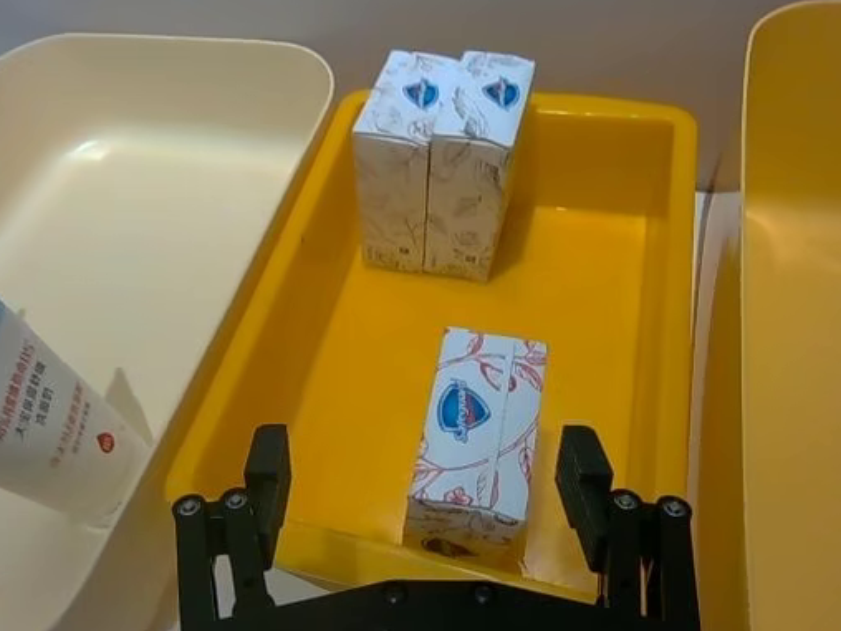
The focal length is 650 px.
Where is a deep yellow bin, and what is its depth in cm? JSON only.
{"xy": [328, 356], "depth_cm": 34.2}
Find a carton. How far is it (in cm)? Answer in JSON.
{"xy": [475, 126], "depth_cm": 27.4}
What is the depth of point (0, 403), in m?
0.234
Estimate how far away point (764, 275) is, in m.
0.334
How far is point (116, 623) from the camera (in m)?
0.246
